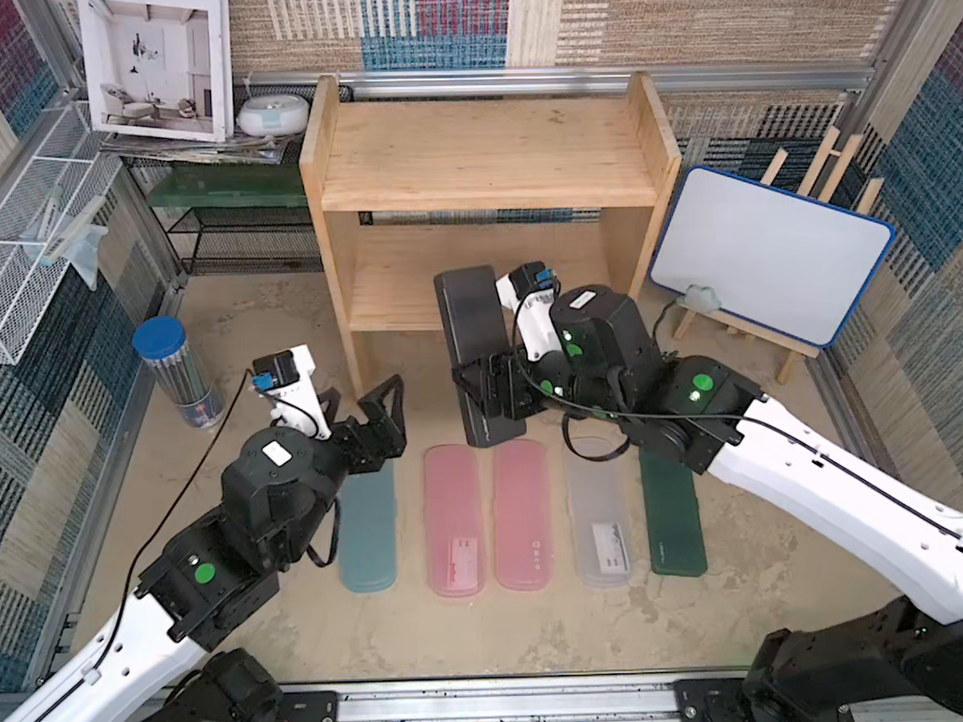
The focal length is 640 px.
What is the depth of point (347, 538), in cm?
89.5
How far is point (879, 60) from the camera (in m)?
0.936
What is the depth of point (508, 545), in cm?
87.7
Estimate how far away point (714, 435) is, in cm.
47.0
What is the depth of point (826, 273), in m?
0.924
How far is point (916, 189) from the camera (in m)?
0.907
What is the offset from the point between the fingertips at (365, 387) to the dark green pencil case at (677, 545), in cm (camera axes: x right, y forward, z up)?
40.0, 16.4, -23.1
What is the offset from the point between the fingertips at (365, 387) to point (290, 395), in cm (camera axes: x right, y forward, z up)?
-5.4, -10.7, 0.3
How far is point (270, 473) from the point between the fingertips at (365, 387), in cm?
21.9
